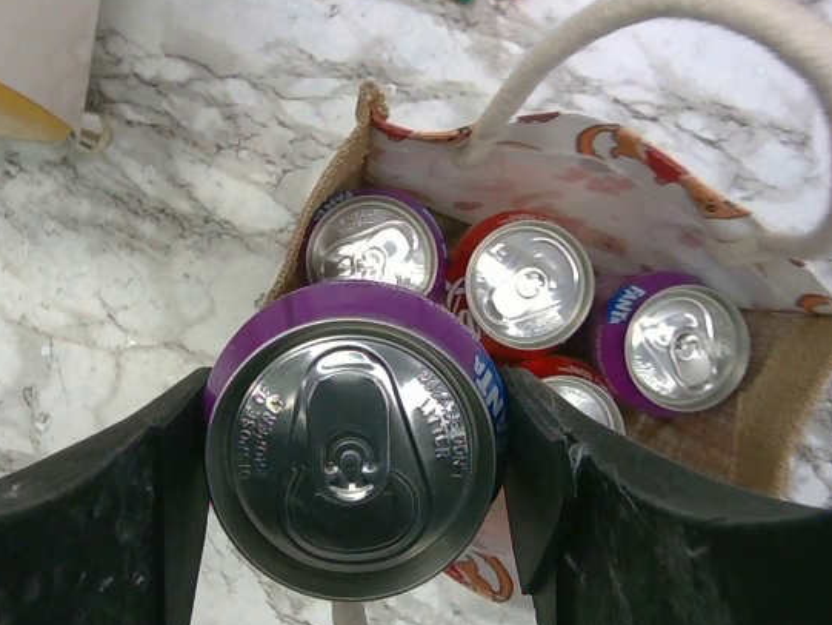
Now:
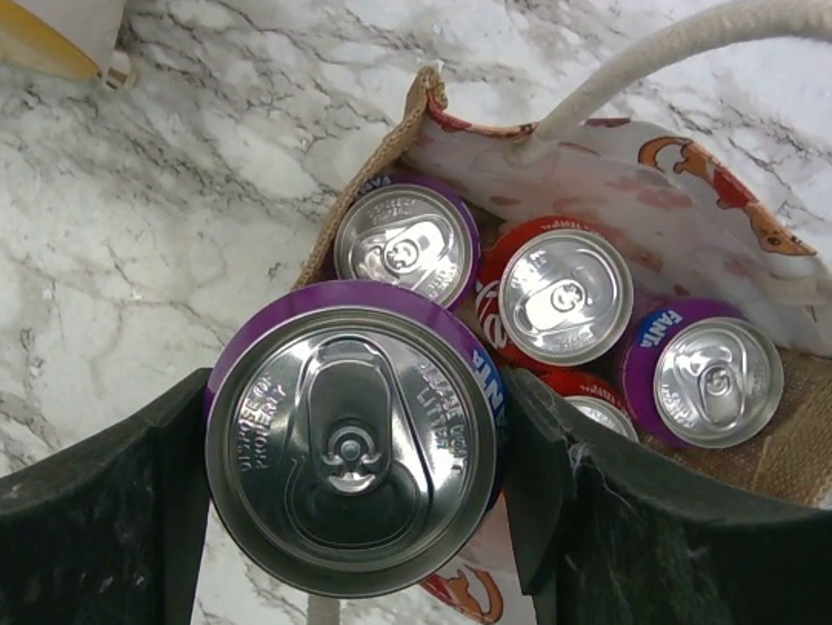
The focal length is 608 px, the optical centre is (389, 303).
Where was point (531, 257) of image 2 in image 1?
[491, 251]
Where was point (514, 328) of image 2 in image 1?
[485, 320]
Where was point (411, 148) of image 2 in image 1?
[367, 162]
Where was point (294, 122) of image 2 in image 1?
[262, 159]
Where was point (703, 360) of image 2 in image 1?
[670, 329]
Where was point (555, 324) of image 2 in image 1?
[523, 310]
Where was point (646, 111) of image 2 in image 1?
[594, 108]
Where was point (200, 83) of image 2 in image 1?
[170, 134]
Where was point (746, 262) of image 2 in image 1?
[695, 232]
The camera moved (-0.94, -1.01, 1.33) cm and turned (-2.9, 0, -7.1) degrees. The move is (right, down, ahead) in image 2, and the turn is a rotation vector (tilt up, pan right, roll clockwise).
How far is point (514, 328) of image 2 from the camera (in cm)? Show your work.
In image 1: (485, 320)
Lens distortion: small
With the camera's turn undone = (485, 320) rotated by (2.9, 0, 7.1) degrees = (484, 301)
Parallax in x = 484 - 514 = -30 px
Pixels from centre = 484 - 389 = 95 px
Depth = (focal length × move right - pixels from centre × move ahead) / parallax = (608 × (-0.94) - 95 × 1.33) / (-30) = (-571.52 - 126.35) / (-30) = -697.87 / (-30) = 23.3 cm
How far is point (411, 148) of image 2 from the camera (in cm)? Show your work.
In image 1: (367, 162)
Lens distortion: small
With the camera's turn undone = (367, 162) rotated by (2.9, 0, 7.1) degrees = (386, 128)
Parallax in x = 386 - 411 = -25 px
Pixels from centre = 386 - 389 = -3 px
Depth = (focal length × move right - pixels from centre × move ahead) / parallax = (608 × (-0.94) - (-3) × 1.33) / (-25) = (-571.52 - (-3.99)) / (-25) = -567.53 / (-25) = 22.7 cm
